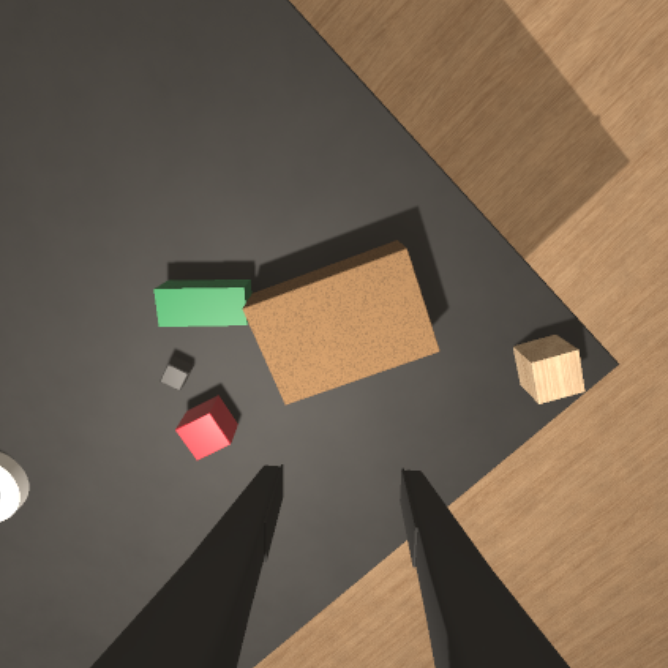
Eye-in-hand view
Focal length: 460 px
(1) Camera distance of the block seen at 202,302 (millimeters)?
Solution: 441mm
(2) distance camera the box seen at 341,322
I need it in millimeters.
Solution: 426mm
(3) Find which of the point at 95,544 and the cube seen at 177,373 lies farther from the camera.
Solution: The point at 95,544
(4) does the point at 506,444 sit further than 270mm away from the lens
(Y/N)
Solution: Y
